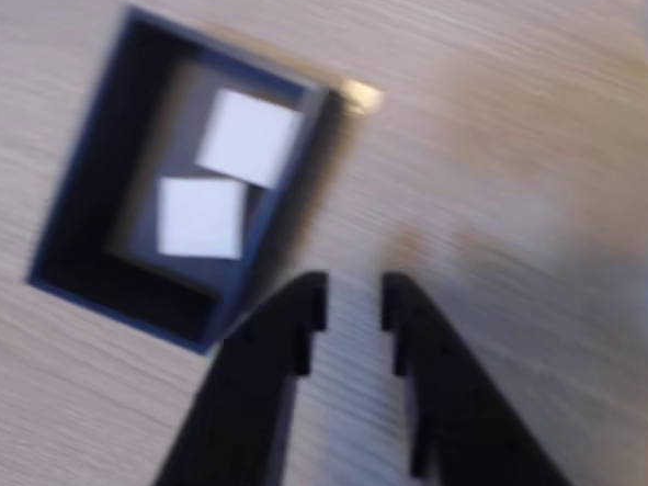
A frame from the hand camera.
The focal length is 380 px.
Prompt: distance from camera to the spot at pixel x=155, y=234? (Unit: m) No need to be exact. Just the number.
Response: 0.15

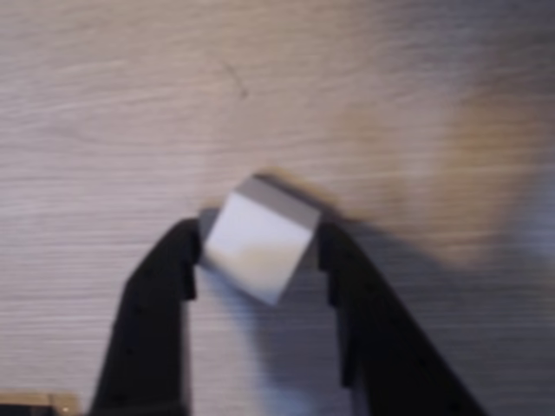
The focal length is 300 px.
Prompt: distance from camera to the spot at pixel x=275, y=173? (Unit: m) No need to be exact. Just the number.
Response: 0.12

